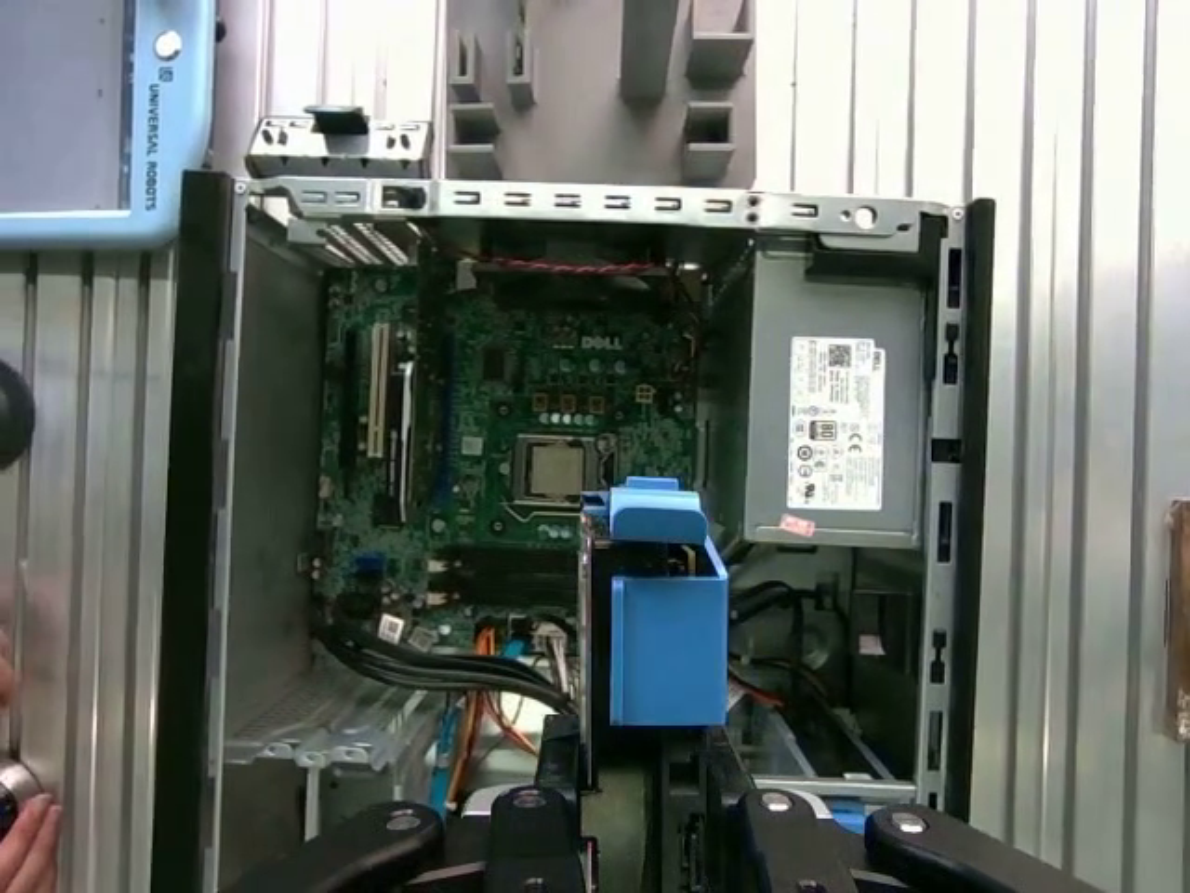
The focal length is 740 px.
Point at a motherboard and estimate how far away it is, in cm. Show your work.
Position in the image: (502, 395)
Edge pixels: (321, 452), (693, 468)
Size in the image = sqrt((693 - 321)**2 + (468 - 452)**2) = 372 px
Real size ~ 24.2 cm
Distance from the camera = focal length * real size / size in the image = 740 * 24.2 / 372 = 48.1 cm
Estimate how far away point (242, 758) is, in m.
0.34
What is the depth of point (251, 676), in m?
0.38
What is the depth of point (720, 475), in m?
0.43
